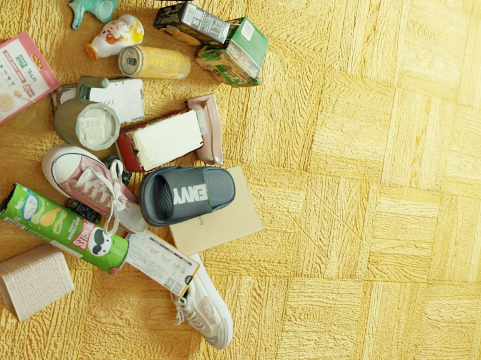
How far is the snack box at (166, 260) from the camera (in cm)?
111.1
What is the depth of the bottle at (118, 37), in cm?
105.7
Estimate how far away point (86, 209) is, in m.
1.056
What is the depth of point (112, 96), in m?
1.031
